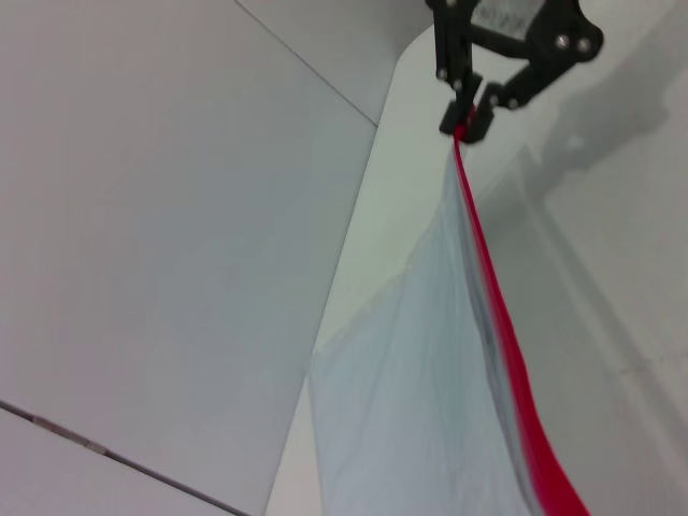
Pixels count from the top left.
Report the depth value at the bag seen at 419,399. Give it in cm. Digits only.
38.8
which of point 678,68 and point 259,212 does the camera see from farther away
point 259,212
Depth-wise, point 396,318 or point 409,469: which comes first?
point 409,469
Report the depth value at point 270,34. Give it in cm. Digits only.
60.7
